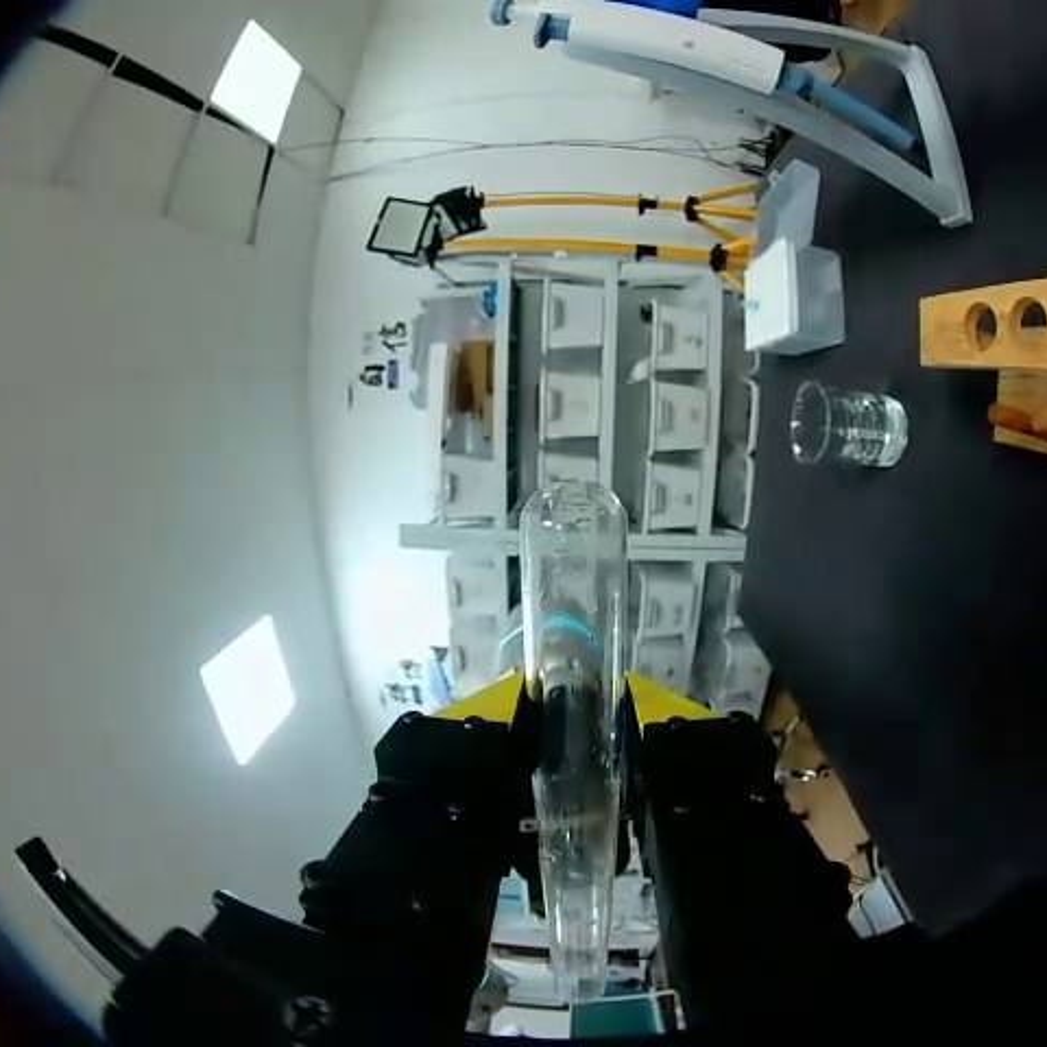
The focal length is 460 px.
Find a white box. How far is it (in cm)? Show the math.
Pixel: (679, 426)
Edges: (678, 384), (678, 450)
Apparent size = 450 - 384 = 66 px
True size ≈ 25.2 cm
Distance from the camera = focal length × true size / apparent size = 460 × 25.2 / 66 = 175.6 cm
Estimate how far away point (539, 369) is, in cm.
216.6
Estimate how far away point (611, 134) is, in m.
1.859
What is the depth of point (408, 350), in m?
2.207
